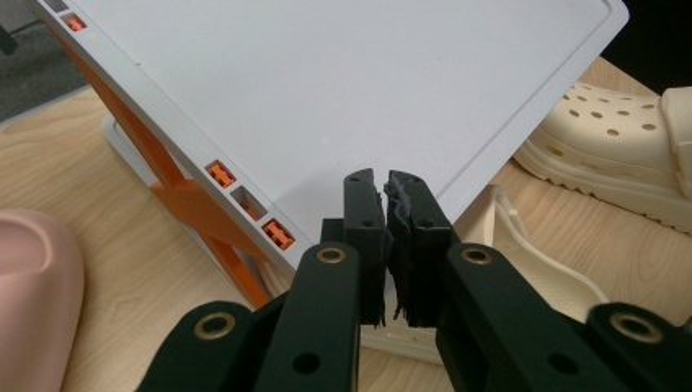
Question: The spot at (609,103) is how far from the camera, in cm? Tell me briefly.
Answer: The range from the camera to the spot at (609,103) is 32.5cm.

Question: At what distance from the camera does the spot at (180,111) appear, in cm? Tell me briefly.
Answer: The distance between the lens and the spot at (180,111) is 11.6cm.

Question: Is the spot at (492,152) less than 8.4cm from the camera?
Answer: no

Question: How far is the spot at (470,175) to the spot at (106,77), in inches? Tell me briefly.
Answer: The estimated distance from the spot at (106,77) to the spot at (470,175) is 5.2in.

